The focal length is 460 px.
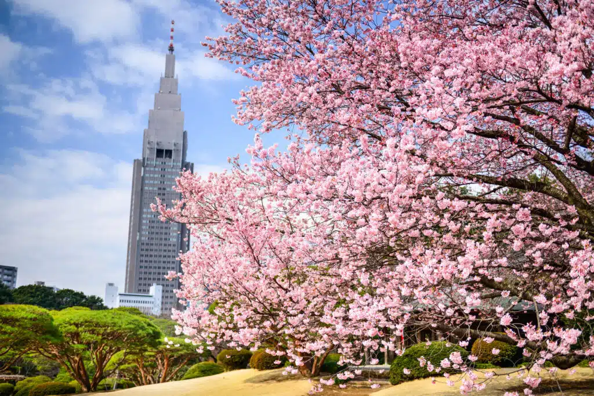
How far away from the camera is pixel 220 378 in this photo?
18.3m

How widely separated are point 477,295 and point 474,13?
4.63 metres

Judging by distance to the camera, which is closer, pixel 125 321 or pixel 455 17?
pixel 455 17

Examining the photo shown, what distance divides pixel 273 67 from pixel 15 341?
43.6ft

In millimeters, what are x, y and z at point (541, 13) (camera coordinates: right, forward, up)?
(3282, 6125, 2480)

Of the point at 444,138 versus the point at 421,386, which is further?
the point at 421,386

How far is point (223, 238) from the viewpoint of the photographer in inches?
371

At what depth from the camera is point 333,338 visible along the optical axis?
7.61 metres

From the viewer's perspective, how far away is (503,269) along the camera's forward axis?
7.67 meters

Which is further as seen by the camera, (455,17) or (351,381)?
(351,381)

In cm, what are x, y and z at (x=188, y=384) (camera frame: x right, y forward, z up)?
(-405, 1700, -695)

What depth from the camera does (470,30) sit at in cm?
646

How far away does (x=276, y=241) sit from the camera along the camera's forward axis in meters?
7.86

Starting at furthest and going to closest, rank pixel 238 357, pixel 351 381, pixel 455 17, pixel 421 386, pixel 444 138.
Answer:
pixel 238 357 > pixel 351 381 > pixel 421 386 > pixel 455 17 > pixel 444 138

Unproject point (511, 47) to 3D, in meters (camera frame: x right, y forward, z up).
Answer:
(2.54, 5.39, 1.77)

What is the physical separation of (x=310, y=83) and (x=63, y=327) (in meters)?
14.2

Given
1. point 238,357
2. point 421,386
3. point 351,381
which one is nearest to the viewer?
point 421,386

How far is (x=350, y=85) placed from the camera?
6.69 meters

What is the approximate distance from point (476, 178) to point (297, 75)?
308cm

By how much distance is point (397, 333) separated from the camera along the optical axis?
5.96m

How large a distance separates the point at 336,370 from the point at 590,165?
540 inches

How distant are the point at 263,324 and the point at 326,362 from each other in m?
11.7

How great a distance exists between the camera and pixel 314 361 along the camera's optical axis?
15594 millimetres
